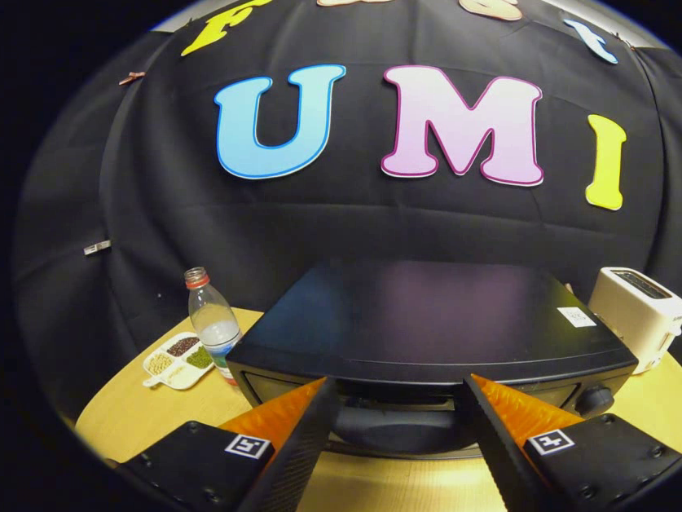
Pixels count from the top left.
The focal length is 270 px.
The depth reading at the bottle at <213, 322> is 30 cm.
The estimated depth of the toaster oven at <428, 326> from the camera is 19 cm.
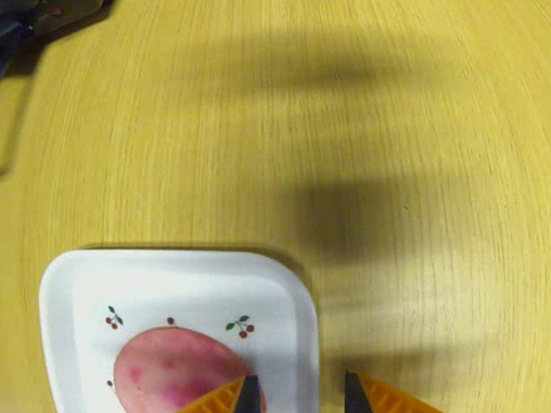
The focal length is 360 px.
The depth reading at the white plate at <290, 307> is 16 cm.
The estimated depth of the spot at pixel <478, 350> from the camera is 14 cm.
